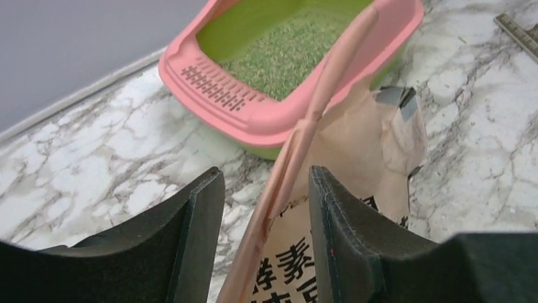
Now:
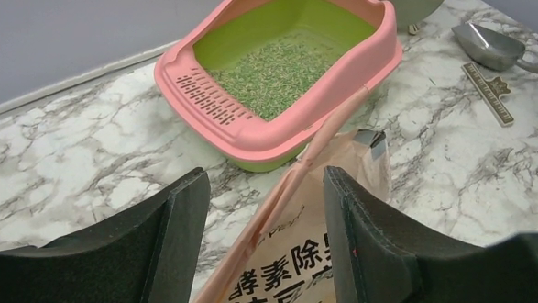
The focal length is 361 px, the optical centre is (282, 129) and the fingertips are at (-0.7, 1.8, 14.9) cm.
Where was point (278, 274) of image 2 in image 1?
[298, 261]
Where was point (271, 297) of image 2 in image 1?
[294, 290]
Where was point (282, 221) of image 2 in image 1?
[294, 196]
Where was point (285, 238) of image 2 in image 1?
[301, 216]
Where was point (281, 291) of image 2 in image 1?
[306, 282]
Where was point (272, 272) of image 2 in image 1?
[290, 259]
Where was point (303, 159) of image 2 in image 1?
[309, 112]
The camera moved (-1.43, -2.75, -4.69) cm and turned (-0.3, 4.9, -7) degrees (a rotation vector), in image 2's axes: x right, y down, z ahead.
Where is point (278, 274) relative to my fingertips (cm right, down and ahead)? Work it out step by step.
In image 1: (298, 261)
Lens distortion: small
Without the rotation = (298, 261) rotated by (0.3, -4.9, 7) degrees = (251, 258)
Disparity in x = 251 - 278 = -27 px
Pixels from centre = 251 - 282 = -31 px
Depth = (focal length × move right - pixels from centre × move ahead) / disparity = (361 × (-1.43) - (-31) × (-4.69)) / (-27) = (-516.23 - 145.39) / (-27) = -661.62 / (-27) = 24.5 cm
Right of the camera = (x - centre x) × depth / focal length = (278 - 282) × 24.5 / 361 = -0.3 cm
Down from the camera = (y - centre y) × depth / focal length = (274 - 129) × 24.5 / 361 = 9.8 cm
From the fingertips = (right, down, depth) - fingertips = (-0.3, 9.8, 24.5) - (-0.7, 1.8, 14.9) = (0.4, 8.0, 9.6) cm
Would the fingertips close on that exact spot? no
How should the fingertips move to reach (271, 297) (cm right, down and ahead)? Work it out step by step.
In image 1: (294, 290)
Lens distortion: small
Without the rotation = (294, 290) rotated by (0.3, -4.9, 7) degrees = (244, 287)
Disparity in x = 244 - 271 = -27 px
Pixels from centre = 244 - 282 = -38 px
Depth = (focal length × move right - pixels from centre × move ahead) / disparity = (361 × (-1.43) - (-38) × (-4.69)) / (-27) = (-516.23 - 178.22) / (-27) = -694.45 / (-27) = 25.7 cm
Right of the camera = (x - centre x) × depth / focal length = (271 - 282) × 25.7 / 361 = -0.8 cm
Down from the camera = (y - centre y) × depth / focal length = (297 - 129) × 25.7 / 361 = 12.0 cm
From the fingertips = (right, down, depth) - fingertips = (-0.8, 12.0, 25.7) - (-0.7, 1.8, 14.9) = (-0.1, 10.2, 10.8) cm
Would the fingertips close on that exact spot? no
